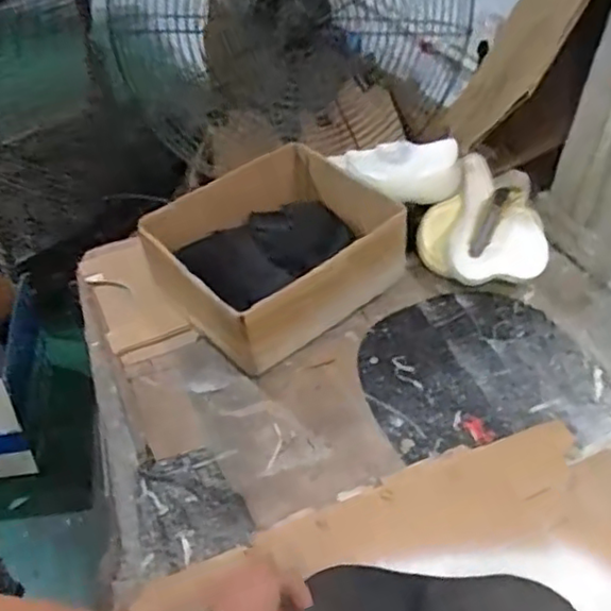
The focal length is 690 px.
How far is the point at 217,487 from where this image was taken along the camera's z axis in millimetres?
883

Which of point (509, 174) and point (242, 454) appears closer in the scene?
point (242, 454)

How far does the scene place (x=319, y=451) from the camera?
3.011ft

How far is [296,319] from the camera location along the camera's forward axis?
1.007m

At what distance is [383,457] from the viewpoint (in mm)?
900

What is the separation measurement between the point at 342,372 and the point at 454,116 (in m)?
0.921

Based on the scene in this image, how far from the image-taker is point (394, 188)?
1.175 m

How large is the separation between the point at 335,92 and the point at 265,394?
147.0 centimetres

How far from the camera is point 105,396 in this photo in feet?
3.470

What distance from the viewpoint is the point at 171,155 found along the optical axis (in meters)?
2.697

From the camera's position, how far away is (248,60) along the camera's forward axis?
4.594 feet

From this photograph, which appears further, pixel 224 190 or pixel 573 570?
pixel 224 190

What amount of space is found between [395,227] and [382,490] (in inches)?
15.52

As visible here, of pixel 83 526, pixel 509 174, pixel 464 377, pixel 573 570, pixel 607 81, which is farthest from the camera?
pixel 83 526

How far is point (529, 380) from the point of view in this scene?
101.0cm

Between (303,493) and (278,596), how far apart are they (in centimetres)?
22.8

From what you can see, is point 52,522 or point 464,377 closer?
point 464,377

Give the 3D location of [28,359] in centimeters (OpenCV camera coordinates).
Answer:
(-89.5, 18.8, 223.6)

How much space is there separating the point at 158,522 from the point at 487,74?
124.3cm

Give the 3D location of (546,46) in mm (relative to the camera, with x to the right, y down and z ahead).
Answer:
(494, -519, 1458)

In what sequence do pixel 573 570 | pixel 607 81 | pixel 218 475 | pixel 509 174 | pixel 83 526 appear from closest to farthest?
pixel 573 570 < pixel 218 475 < pixel 607 81 < pixel 509 174 < pixel 83 526

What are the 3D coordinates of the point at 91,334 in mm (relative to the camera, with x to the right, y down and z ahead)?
(-356, 54, 1157)

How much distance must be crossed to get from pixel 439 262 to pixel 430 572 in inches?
21.67
